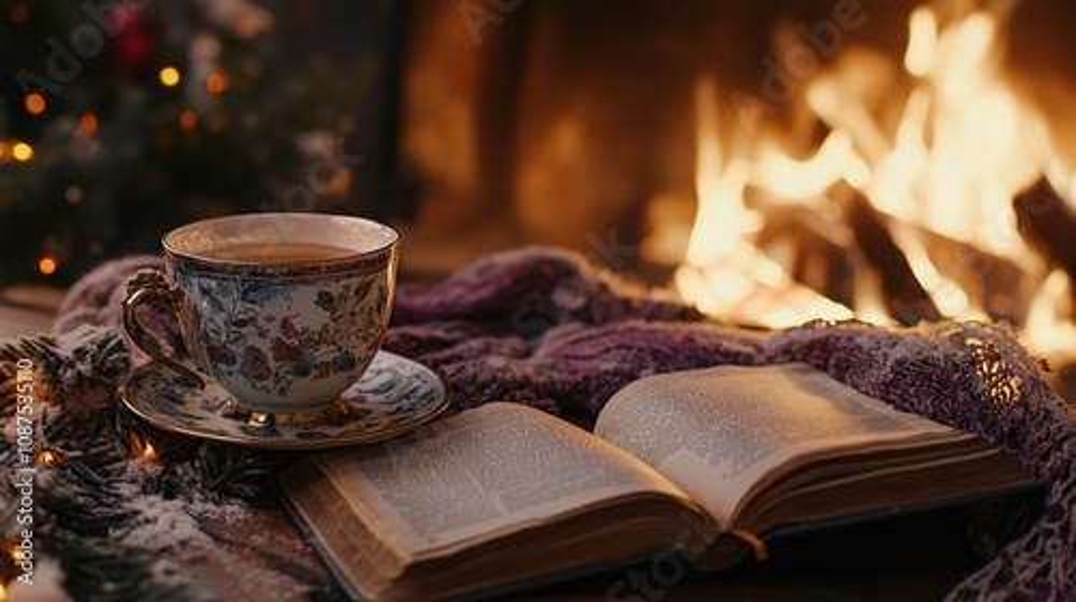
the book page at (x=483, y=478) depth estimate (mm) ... 819
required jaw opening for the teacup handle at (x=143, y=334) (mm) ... 25
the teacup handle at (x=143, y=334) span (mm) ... 56
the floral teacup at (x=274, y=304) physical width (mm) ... 115
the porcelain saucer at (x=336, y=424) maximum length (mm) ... 140
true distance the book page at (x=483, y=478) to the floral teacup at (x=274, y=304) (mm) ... 119
